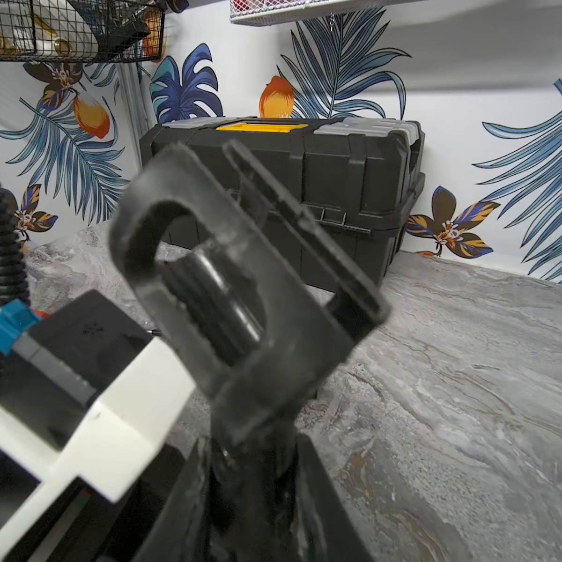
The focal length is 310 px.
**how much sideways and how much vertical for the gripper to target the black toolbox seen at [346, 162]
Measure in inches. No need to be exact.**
Move 4 inches right and 1 inch up to align with the black toolbox.

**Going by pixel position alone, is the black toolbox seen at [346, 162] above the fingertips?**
Yes.

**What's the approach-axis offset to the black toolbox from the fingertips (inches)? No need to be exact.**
That'd be 12 inches.

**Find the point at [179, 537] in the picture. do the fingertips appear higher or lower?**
In the picture, the fingertips appear higher than the point at [179, 537].

